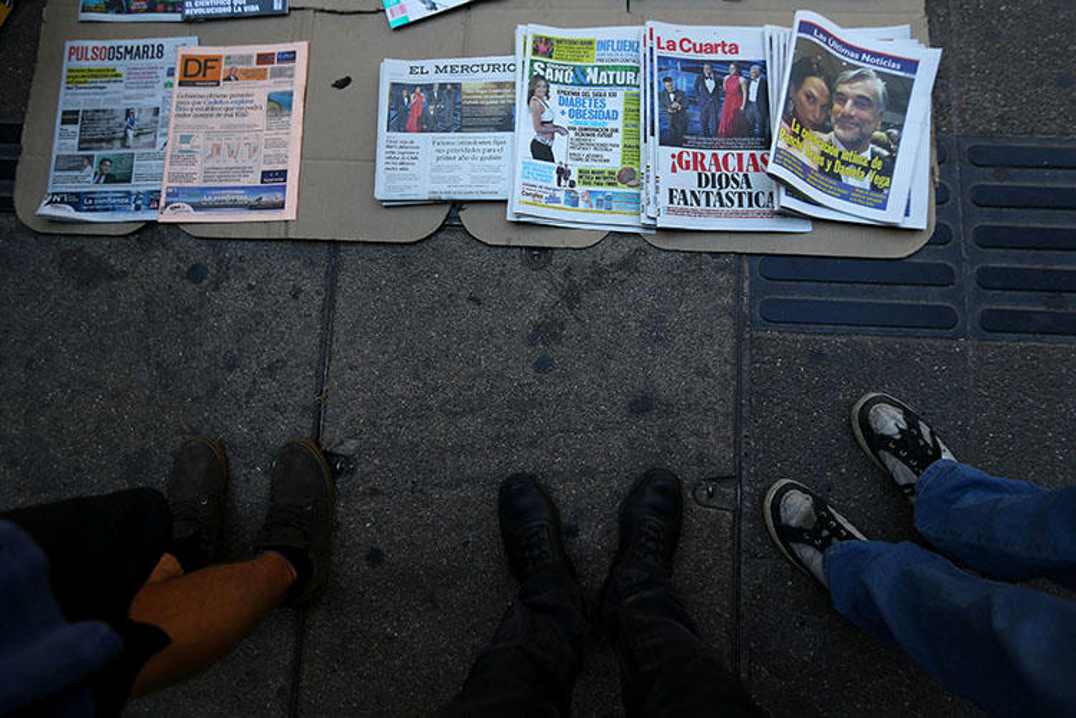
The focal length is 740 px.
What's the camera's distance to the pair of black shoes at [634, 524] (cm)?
It's 128 cm away.
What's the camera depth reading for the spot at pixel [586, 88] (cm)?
It's about 140 cm away.
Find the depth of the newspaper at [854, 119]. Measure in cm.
Somewhere near 134 cm.
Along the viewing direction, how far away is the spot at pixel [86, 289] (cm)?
Roughly 144 cm.
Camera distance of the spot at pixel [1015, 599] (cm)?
I'd estimate 89 cm.
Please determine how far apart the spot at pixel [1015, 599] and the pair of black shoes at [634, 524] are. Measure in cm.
56 cm
